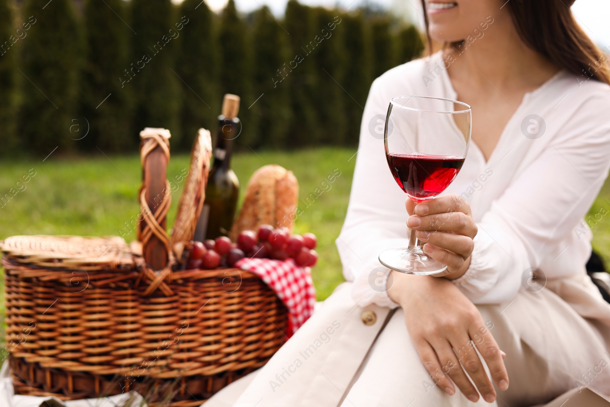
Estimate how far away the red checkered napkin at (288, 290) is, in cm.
178.9
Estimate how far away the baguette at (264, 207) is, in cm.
211.5
